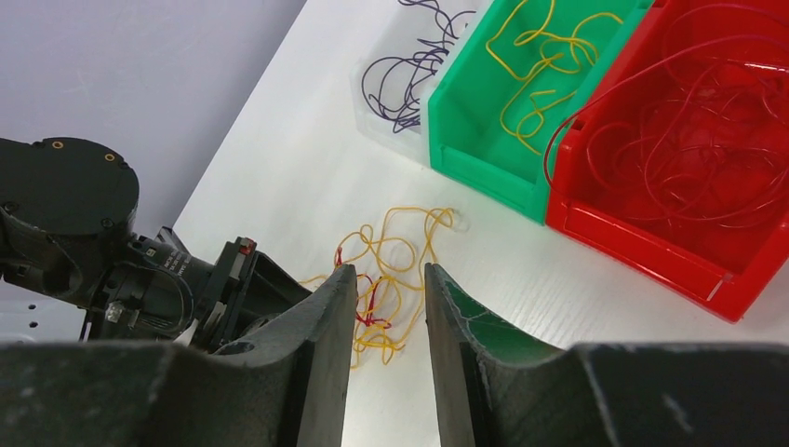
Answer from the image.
* **L/R of the green tray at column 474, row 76 w.r.t. gripper:** Right.
